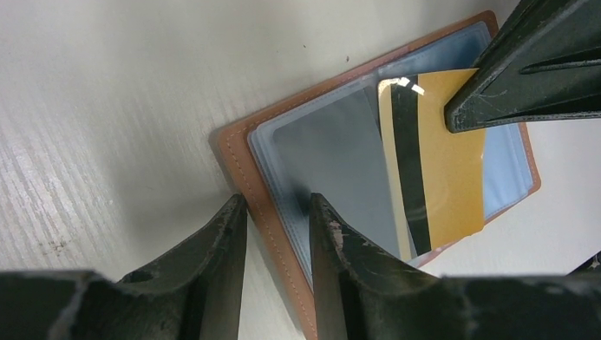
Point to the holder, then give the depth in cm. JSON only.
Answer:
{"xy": [237, 151], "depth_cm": 14.5}

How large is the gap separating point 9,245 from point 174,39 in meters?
0.09

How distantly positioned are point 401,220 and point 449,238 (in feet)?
0.10

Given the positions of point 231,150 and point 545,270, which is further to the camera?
point 545,270

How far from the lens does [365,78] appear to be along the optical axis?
16.2 centimetres

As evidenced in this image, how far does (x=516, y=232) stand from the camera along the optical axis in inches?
8.81

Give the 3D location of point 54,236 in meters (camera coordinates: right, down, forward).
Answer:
(-0.085, 0.023, 0.126)

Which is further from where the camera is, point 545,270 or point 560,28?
point 545,270

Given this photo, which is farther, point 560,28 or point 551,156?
point 551,156

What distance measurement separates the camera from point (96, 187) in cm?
12.9

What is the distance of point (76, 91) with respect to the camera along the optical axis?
123 mm

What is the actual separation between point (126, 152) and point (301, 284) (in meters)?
0.09

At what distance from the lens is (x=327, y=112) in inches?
6.10

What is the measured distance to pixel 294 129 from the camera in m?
0.15

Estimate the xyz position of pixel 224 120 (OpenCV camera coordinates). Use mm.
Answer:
(-30, -19, 145)

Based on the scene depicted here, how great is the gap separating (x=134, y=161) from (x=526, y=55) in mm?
157

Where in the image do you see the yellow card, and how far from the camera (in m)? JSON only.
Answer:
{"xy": [451, 181], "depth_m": 0.181}

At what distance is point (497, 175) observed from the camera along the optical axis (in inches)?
7.85

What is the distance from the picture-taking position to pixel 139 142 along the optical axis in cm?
13.3
